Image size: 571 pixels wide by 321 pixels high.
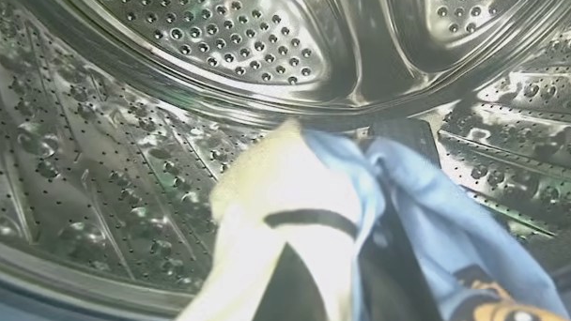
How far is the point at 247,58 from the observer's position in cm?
45.9

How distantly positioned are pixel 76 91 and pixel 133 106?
0.170 feet

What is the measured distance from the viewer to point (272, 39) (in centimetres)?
44.5

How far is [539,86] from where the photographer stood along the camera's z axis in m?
0.376

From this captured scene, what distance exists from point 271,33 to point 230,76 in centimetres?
6.4

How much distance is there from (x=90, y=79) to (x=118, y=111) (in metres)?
0.037

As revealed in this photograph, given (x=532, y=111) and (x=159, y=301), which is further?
(x=532, y=111)

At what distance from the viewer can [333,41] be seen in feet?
1.410

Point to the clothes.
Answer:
(472, 267)

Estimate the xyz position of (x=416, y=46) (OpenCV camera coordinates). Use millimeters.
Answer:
(123, -109, 420)

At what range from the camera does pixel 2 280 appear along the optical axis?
0.609 feet

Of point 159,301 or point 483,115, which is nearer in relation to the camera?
point 159,301

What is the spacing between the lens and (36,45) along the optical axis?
38.1cm

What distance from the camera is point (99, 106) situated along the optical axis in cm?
40.1

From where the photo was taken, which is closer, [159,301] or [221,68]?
[159,301]

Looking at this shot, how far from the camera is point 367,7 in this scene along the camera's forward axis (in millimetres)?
391

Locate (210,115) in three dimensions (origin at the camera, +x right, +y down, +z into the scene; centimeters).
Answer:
(-7.3, -4.5, 46.9)

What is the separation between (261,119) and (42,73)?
0.627 ft
